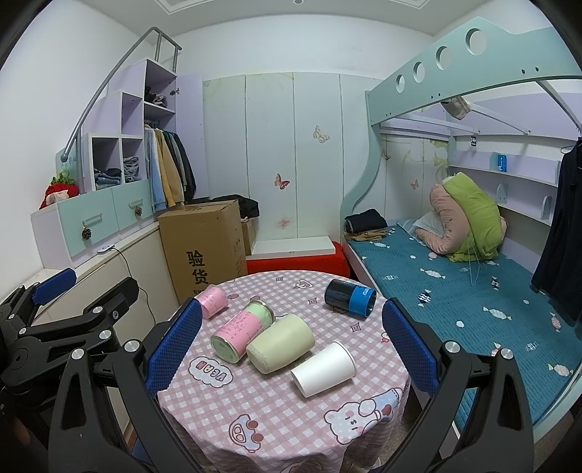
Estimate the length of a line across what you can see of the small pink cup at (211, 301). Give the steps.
Real size: about 6.3 cm
Endpoints: (203, 291), (219, 312)
Size in the image = sqrt((219 - 203)^2 + (312 - 291)^2) = 26 px
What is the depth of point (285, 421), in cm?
25.0
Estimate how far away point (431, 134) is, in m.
1.65
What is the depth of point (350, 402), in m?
0.27
